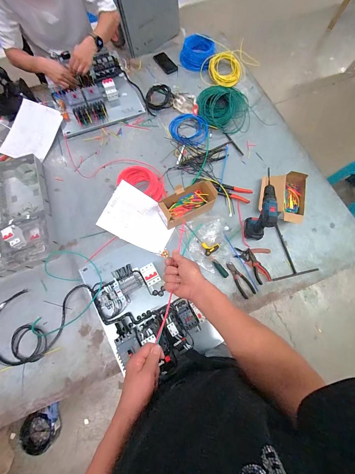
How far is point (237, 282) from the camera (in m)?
0.884
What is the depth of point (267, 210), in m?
0.828
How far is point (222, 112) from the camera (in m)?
1.050
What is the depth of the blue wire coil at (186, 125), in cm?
108.6
